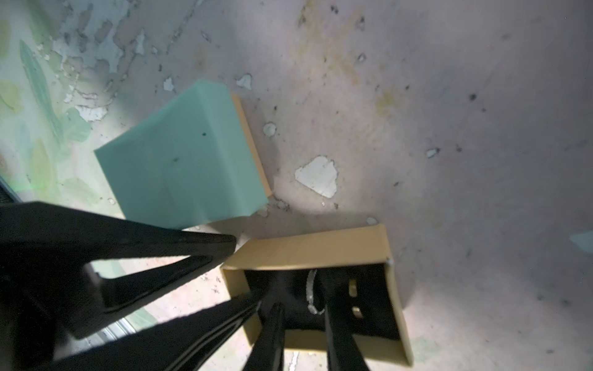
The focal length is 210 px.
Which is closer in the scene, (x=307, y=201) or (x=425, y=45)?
(x=425, y=45)

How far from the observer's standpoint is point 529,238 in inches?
3.14

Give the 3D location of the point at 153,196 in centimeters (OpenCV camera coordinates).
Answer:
(-6.9, 0.2, 9.9)

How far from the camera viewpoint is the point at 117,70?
0.126 meters

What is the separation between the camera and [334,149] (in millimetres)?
95

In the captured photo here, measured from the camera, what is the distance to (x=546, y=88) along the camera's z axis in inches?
2.65

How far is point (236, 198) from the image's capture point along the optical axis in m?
0.085

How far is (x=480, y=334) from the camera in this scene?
96mm

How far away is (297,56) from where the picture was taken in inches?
3.54

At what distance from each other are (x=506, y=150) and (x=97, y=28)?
0.213 metres

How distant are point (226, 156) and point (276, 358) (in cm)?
7.2

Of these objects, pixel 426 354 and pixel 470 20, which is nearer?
pixel 470 20

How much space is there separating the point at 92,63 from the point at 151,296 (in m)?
0.140

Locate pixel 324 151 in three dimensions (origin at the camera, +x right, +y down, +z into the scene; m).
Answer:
(0.012, -0.017, 0.097)

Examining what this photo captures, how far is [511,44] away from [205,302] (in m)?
0.208

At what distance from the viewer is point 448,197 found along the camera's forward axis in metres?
0.085

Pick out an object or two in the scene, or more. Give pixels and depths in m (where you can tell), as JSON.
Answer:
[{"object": "mint-green lid", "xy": [180, 160], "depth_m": 0.088}, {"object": "tan open box", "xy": [308, 247]}, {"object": "sparkly ring", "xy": [311, 295]}]
